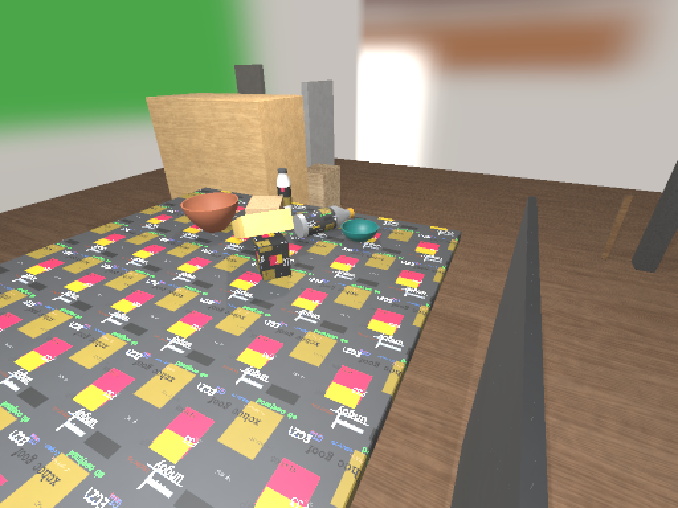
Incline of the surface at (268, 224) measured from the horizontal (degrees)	66 degrees
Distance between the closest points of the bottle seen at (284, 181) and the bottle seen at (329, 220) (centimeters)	17.9 centimeters
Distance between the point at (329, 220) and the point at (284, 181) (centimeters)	25.4 centimeters
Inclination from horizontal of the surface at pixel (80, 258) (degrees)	0 degrees
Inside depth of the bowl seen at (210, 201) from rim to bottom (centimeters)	8.3 centimeters
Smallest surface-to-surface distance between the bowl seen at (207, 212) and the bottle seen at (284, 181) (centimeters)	14.9 centimeters
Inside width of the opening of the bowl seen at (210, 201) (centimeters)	15.1 centimeters
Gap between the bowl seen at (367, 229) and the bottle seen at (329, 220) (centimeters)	2.0 centimeters
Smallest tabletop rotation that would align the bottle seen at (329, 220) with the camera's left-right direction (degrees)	33 degrees
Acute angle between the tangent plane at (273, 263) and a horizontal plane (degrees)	90 degrees
